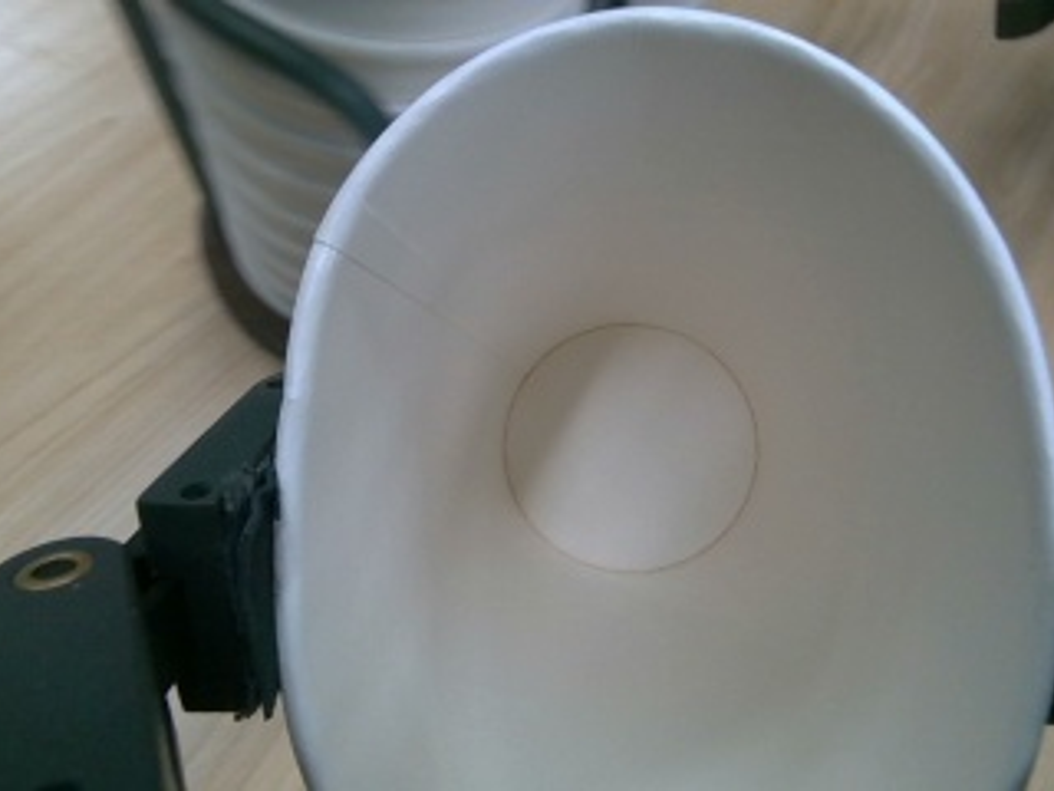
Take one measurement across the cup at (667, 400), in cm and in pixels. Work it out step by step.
Real size ~ 7.5 cm
Edge pixels: (284, 400), (1049, 400)
Apparent size = 1049 - 284 = 765 px
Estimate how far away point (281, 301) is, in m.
0.210
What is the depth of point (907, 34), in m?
0.361
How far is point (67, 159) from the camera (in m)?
0.233
